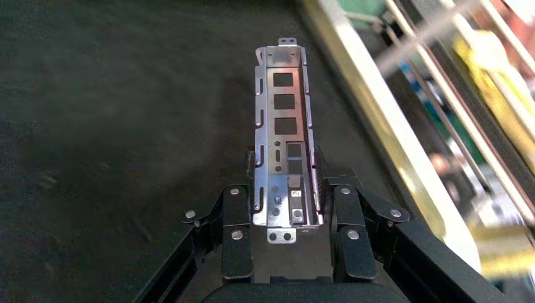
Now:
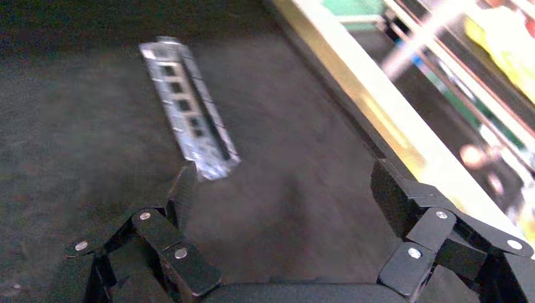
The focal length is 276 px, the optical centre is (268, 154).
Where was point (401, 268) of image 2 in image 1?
on the gripper
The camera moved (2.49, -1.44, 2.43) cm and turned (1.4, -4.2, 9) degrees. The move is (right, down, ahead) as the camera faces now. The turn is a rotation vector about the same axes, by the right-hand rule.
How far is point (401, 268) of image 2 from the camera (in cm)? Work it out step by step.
Same point in image 1: it moves with the camera, so can't triangulate
Depth ≈ 7.8 cm
